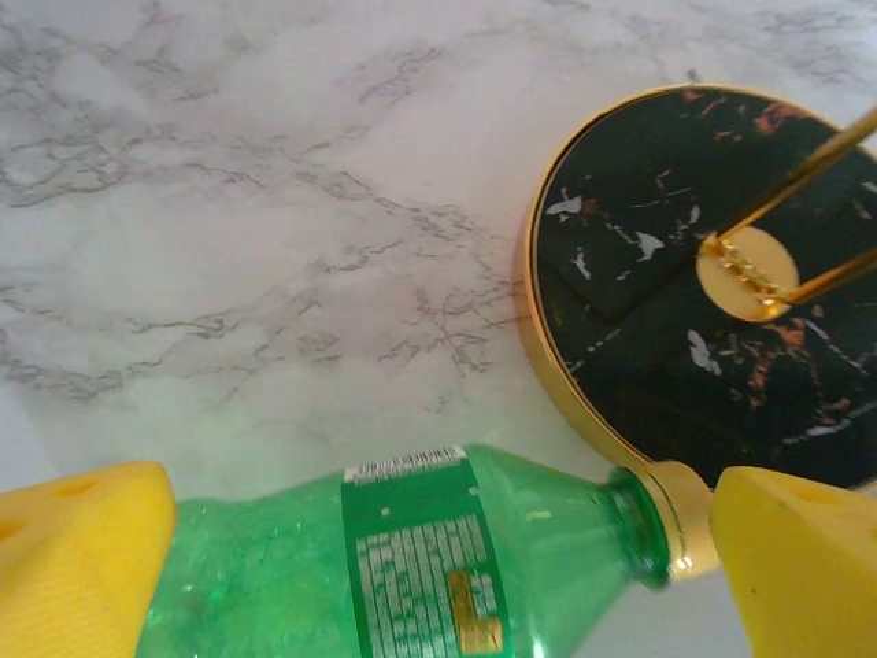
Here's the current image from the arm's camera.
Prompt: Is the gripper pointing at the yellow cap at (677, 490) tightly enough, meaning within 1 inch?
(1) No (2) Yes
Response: (1) No

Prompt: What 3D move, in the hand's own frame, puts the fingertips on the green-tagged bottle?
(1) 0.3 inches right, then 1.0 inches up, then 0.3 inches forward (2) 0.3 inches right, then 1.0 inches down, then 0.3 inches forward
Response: (2) 0.3 inches right, then 1.0 inches down, then 0.3 inches forward

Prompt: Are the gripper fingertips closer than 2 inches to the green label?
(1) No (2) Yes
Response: (2) Yes

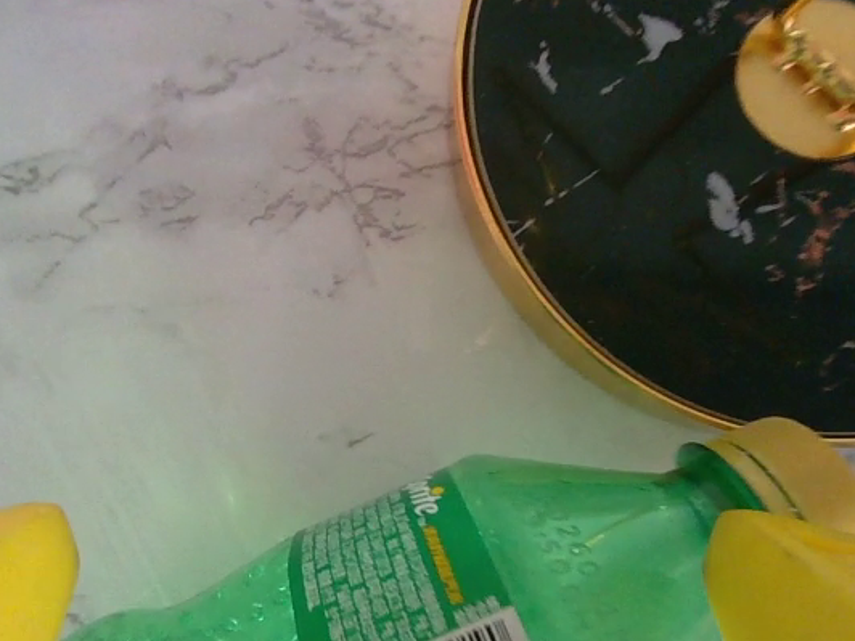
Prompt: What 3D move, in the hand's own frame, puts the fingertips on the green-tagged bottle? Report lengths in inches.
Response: 0.7 inches right, then 0.1 inches down, then 0.3 inches back

